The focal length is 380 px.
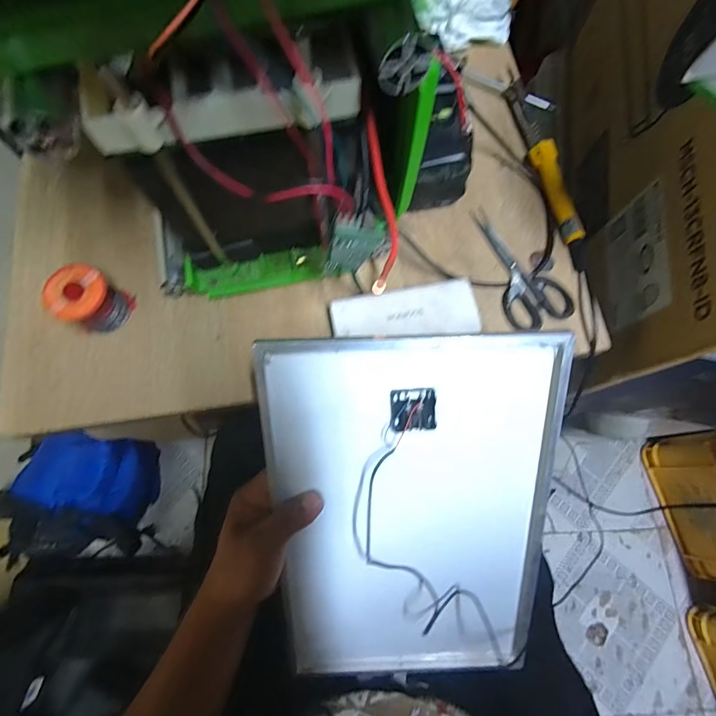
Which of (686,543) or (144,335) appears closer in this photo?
(144,335)

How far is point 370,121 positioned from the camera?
10.84 inches

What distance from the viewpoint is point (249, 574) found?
0.310 m

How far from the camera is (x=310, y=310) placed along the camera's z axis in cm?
39.4

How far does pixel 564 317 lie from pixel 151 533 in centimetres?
110.7

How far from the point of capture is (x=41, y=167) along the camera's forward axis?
416 millimetres

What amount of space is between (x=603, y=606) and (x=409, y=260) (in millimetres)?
1090

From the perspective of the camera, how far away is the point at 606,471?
42.17 inches

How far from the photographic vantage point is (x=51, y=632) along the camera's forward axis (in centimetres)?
74.3

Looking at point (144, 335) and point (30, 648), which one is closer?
point (144, 335)

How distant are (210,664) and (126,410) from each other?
23.0 cm

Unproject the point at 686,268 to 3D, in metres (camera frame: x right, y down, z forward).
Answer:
(0.296, -0.081, 0.347)

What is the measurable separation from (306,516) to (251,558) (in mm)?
54

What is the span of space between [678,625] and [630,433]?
764 mm

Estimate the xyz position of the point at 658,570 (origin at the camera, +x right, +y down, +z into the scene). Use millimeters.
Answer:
(790, 558, 1010)

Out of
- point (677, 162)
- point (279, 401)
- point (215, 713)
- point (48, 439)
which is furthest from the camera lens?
point (48, 439)

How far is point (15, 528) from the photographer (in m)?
0.858

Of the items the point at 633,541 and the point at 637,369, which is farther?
the point at 633,541

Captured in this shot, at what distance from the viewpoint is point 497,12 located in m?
0.486

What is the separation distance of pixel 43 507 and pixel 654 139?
49.69 inches

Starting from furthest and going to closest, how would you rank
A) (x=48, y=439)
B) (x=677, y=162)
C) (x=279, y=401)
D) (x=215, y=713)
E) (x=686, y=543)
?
(x=686, y=543), (x=48, y=439), (x=677, y=162), (x=215, y=713), (x=279, y=401)

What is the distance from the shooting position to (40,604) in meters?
0.724

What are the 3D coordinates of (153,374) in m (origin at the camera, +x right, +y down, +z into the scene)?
(-0.200, 0.016, 0.375)
